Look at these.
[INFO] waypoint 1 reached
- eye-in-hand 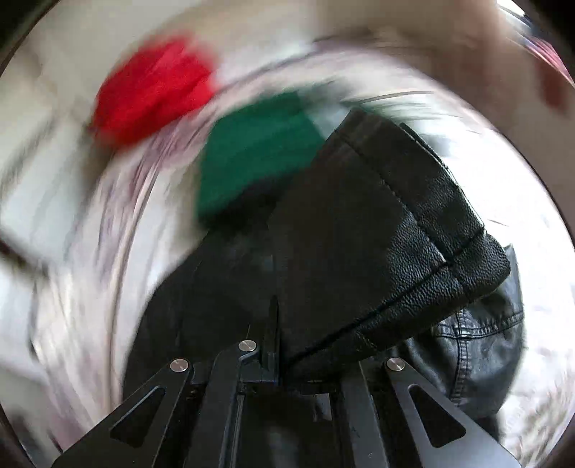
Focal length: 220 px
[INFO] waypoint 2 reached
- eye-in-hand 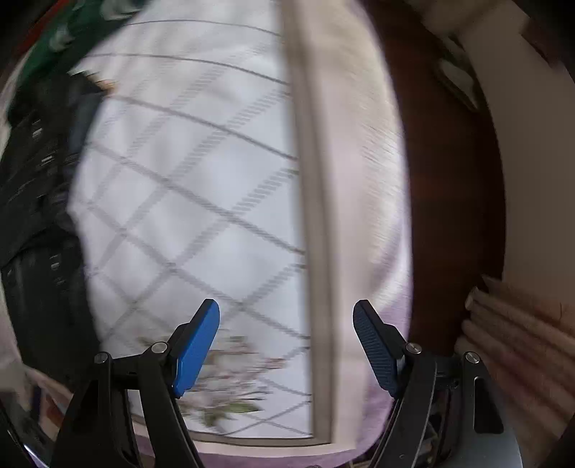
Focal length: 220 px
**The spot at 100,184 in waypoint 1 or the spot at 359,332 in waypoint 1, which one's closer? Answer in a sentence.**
In the comparison between the spot at 359,332 in waypoint 1 and the spot at 100,184 in waypoint 1, the closer to the camera is the spot at 359,332 in waypoint 1.

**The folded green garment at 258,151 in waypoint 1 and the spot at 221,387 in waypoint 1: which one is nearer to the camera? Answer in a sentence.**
For the folded green garment at 258,151 in waypoint 1 versus the spot at 221,387 in waypoint 1, closer to the camera is the spot at 221,387 in waypoint 1.

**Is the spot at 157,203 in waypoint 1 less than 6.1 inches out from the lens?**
No

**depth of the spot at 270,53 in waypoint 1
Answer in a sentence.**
The distance between the lens and the spot at 270,53 in waypoint 1 is 27.3 inches.

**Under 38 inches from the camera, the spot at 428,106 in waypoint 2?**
Yes

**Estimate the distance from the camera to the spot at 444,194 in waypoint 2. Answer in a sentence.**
The scene depth at the spot at 444,194 in waypoint 2 is 21.1 inches.

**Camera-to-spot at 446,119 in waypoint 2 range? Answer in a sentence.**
Relative to the camera, the spot at 446,119 in waypoint 2 sits at a depth of 19.9 inches.

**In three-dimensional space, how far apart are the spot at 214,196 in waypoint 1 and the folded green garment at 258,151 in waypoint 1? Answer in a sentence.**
Measured point to point, the spot at 214,196 in waypoint 1 and the folded green garment at 258,151 in waypoint 1 are 2.6 inches apart.

